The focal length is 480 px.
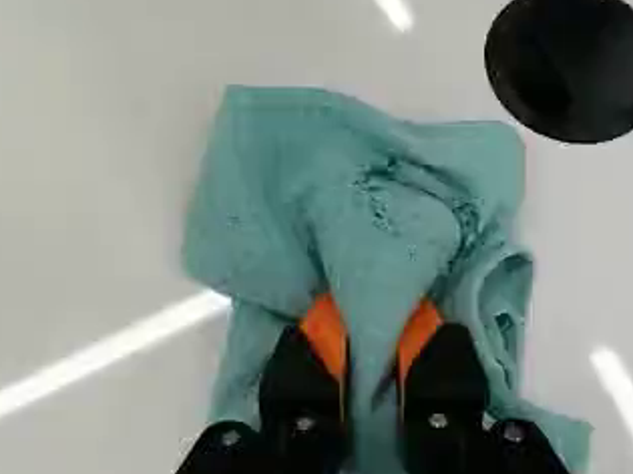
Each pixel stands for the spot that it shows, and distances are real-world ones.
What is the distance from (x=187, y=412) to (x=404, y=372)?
0.116 metres

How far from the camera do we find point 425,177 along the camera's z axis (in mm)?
198

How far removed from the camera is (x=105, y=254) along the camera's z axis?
230 millimetres

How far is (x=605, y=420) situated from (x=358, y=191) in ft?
0.469

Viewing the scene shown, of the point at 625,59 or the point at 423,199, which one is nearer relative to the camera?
the point at 423,199

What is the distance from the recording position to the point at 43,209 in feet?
0.781

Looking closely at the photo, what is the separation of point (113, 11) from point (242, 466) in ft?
0.780

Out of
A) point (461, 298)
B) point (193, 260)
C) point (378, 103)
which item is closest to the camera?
point (461, 298)

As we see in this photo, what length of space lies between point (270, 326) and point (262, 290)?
0.015m

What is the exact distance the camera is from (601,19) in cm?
23.1

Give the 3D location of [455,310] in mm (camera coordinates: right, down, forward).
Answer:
(53, 28, 178)

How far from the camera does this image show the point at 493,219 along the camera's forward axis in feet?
0.635

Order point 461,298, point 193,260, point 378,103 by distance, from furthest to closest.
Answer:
point 378,103 → point 193,260 → point 461,298

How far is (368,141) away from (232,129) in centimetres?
6.0

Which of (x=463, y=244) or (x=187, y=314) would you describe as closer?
(x=463, y=244)

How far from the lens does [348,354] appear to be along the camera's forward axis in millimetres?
141

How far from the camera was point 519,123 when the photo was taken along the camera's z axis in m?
0.224

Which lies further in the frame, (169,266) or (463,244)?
(169,266)

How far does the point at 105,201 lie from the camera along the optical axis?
236 millimetres

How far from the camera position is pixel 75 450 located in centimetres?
21.1

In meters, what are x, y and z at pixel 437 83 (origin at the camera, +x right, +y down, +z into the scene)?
(0.061, -0.077, 0.234)

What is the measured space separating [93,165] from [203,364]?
0.356ft

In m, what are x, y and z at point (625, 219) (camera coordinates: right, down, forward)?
(0.145, -0.008, 0.208)
